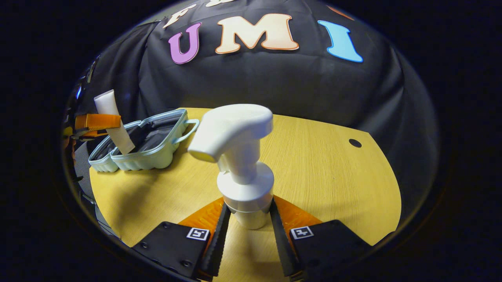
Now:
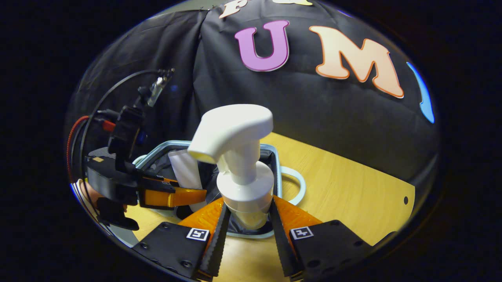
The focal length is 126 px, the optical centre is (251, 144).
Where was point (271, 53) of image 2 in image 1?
[188, 49]
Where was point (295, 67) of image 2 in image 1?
[205, 53]
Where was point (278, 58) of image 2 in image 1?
[192, 51]
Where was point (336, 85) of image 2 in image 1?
[233, 57]
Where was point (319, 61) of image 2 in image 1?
[218, 45]
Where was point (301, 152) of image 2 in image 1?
hidden
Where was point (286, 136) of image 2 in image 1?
[208, 108]
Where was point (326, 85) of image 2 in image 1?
[226, 59]
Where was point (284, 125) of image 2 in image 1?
[203, 99]
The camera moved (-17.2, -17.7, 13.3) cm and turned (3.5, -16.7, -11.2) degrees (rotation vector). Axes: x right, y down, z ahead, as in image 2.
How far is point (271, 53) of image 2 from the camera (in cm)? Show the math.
In image 1: (188, 49)
Lens distortion: too large to triangulate
Depth by eye ≈ 42.6 cm
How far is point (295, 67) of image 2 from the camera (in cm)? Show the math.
In image 1: (205, 53)
Lens distortion: too large to triangulate
Depth by eye ≈ 40.0 cm
